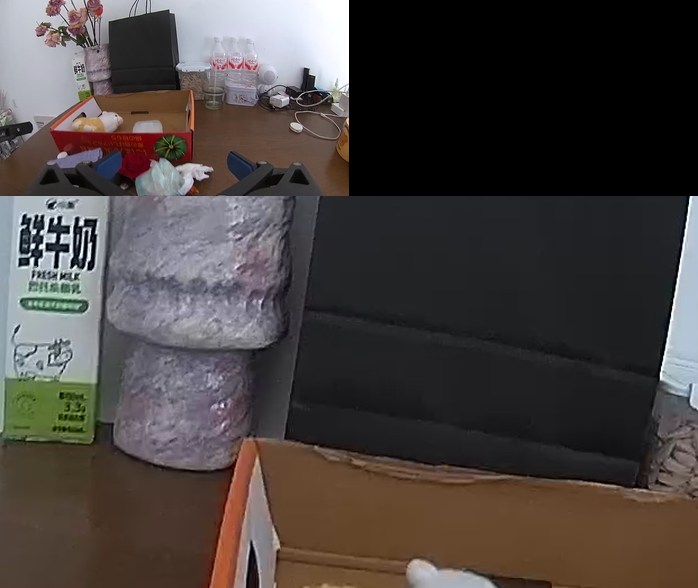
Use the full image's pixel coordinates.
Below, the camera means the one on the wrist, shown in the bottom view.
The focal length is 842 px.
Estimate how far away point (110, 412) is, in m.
0.67
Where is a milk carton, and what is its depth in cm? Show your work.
Pixel: (62, 291)
Edges: (8, 286), (105, 292)
Apparent size = sqrt((105 - 8)^2 + (292 - 286)^2) = 97 px
Real size: about 7.3 cm
Depth = focal length * real size / apparent size = 842 * 7.3 / 97 = 63.4 cm
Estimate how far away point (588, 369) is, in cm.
53.5
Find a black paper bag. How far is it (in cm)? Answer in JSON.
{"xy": [492, 268], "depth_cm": 53.2}
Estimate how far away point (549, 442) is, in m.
0.56
